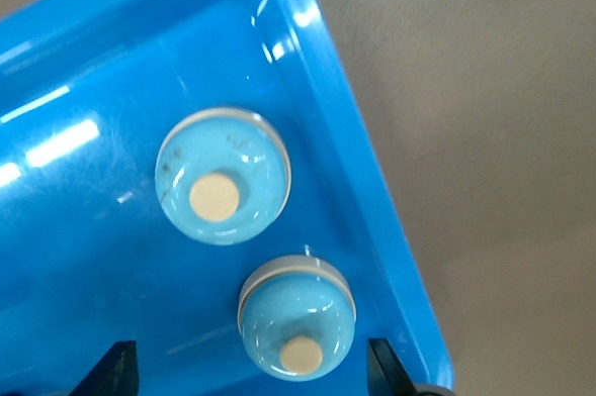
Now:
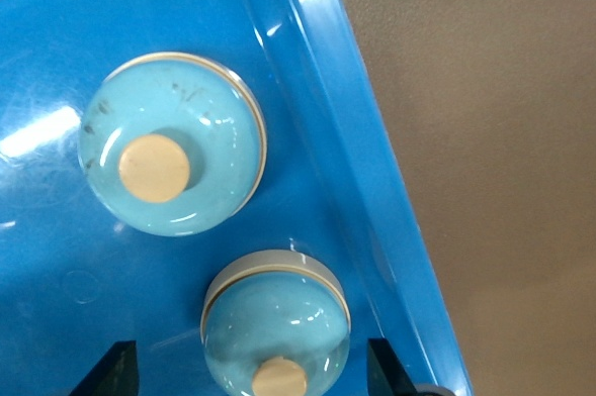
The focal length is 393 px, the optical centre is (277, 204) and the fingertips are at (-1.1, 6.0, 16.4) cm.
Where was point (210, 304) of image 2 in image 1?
[245, 298]
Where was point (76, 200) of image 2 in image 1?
[143, 215]
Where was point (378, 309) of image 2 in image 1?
[377, 301]
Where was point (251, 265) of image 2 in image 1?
[277, 267]
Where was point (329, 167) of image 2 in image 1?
[334, 184]
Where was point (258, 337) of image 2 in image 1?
[284, 322]
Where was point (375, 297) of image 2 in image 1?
[374, 292]
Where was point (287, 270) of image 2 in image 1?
[305, 271]
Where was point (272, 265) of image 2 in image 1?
[294, 267]
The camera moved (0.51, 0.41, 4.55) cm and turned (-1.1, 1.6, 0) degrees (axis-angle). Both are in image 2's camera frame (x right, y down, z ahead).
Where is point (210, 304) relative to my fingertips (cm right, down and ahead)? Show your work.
In image 1: (245, 298)
Lens distortion: small
Without the rotation = (245, 298) rotated by (1.1, -1.6, 0) degrees = (234, 290)
Disparity in x = 234 − 210 = 24 px
Pixels from centre = 234 − 277 = -43 px
Depth = (focal length × move right − pixels from centre × move ahead) ÷ disparity = (393 × 0.51 − (-43) × 4.55) ÷ 24 = (200.43 − (-195.65)) ÷ 24 = 396.08 ÷ 24 = 16.5 cm
Right of the camera = (x − centre x) × depth ÷ focal length = (210 − 277) × 16.5 ÷ 393 = -2.8 cm
Down from the camera = (y − centre y) × depth ÷ focal length = (304 − 204) × 16.5 ÷ 393 = 4.2 cm
Offset = (right, down, depth) − fingertips = (-2.8, 4.2, 16.5) − (-1.1, 6.0, 16.4) = (-1.7, -1.8, 0.1) cm
Between the fingers? maybe
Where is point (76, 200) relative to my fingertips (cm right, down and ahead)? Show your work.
In image 1: (143, 215)
Lens distortion: small
Without the rotation = (143, 215) rotated by (1.1, -1.6, 0) degrees = (131, 208)
Disparity in x = 131 − 76 = 55 px
Pixels from centre = 131 − 277 = -146 px
Depth = (focal length × move right − pixels from centre × move ahead) ÷ disparity = (393 × 0.51 − (-146) × 4.55) ÷ 55 = (200.43 − (-664.3)) ÷ 55 = 864.73 ÷ 55 = 15.7 cm
Right of the camera = (x − centre x) × depth ÷ focal length = (76 − 277) × 15.7 ÷ 393 = -8.0 cm
Down from the camera = (y − centre y) × depth ÷ focal length = (200 − 204) × 15.7 ÷ 393 = -0.2 cm
Offset = (right, down, depth) − fingertips = (-8.0, -0.2, 15.7) − (-1.1, 6.0, 16.4) = (-6.9, -6.2, -0.7) cm
Between the fingers? no
